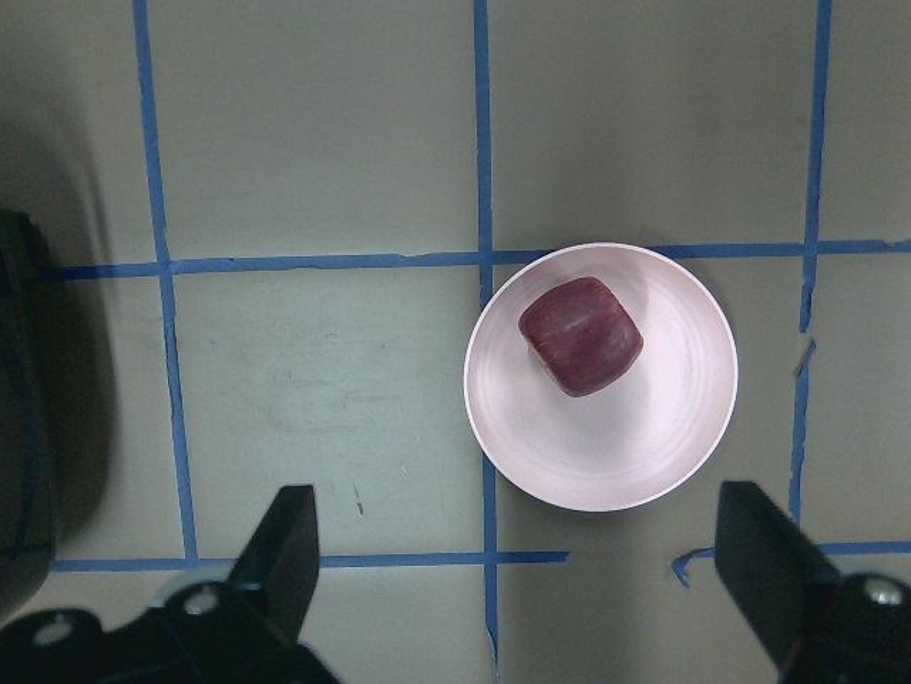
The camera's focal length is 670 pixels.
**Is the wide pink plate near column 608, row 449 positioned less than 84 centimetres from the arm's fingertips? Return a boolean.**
true

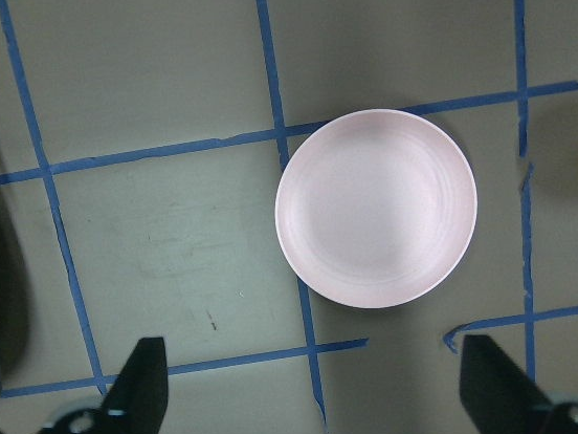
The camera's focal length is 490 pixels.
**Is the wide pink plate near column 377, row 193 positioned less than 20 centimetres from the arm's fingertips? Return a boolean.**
false

